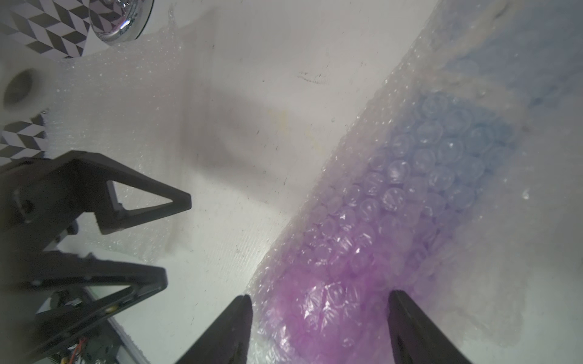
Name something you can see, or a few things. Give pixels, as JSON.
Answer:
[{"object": "bubble wrap", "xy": [441, 176]}, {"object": "smooth vase", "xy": [346, 271]}]

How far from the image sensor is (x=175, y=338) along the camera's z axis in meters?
0.26

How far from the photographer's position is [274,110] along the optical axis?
23.3cm

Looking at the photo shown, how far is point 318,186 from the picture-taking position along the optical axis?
8.09 inches

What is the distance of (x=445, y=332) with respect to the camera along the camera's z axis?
0.16 m

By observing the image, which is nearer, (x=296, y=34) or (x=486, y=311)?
(x=486, y=311)

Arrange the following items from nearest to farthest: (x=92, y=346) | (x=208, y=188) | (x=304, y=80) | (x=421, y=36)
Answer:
(x=421, y=36) → (x=304, y=80) → (x=208, y=188) → (x=92, y=346)

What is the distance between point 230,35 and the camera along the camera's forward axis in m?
0.27

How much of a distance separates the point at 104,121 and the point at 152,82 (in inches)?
4.93

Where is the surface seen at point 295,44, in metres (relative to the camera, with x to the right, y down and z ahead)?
(-0.005, -0.152, 0.231)

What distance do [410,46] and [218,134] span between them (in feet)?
0.74

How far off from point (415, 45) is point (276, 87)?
0.14 metres

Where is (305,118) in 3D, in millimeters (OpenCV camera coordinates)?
(7, -69, 218)

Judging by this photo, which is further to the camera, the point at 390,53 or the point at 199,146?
the point at 199,146

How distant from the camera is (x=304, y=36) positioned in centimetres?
22.8

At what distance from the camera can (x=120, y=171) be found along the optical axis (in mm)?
169

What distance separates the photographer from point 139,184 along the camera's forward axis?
17.5 centimetres

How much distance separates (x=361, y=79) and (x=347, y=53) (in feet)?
0.10
